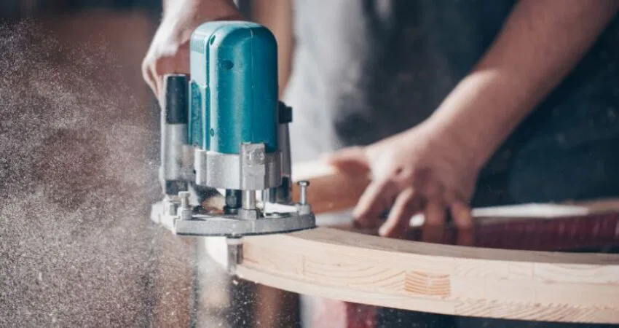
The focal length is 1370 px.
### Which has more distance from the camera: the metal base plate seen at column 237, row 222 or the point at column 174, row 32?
The farther one is the point at column 174, row 32.

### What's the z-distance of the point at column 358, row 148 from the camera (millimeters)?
Depth: 1773 millimeters.

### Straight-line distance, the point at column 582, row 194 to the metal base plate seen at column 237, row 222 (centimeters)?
I'd say 56.9 centimeters.

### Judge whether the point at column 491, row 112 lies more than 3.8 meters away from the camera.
no

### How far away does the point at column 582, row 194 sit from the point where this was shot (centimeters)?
Depth: 177.3 centimeters.

